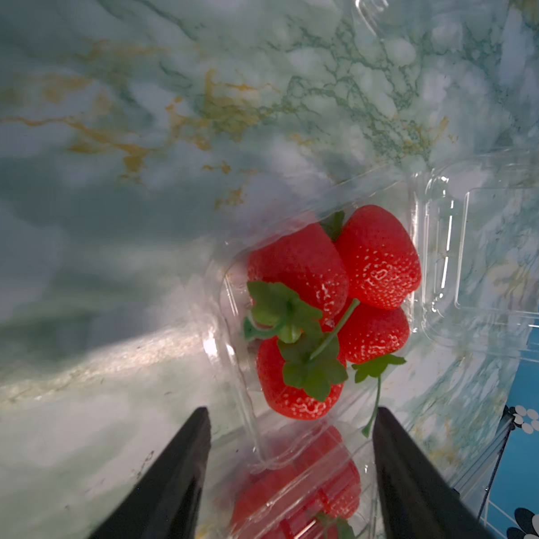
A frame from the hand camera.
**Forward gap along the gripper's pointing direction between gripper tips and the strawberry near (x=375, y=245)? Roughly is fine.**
Around 5 centimeters to go.

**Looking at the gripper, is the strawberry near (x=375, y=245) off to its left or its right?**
Right, no doubt.

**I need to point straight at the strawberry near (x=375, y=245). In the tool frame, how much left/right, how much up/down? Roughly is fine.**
Shift 4 centimeters to the right and 3 centimeters up.

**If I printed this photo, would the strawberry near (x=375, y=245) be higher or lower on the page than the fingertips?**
In the photo, the strawberry near (x=375, y=245) appears higher than the fingertips.

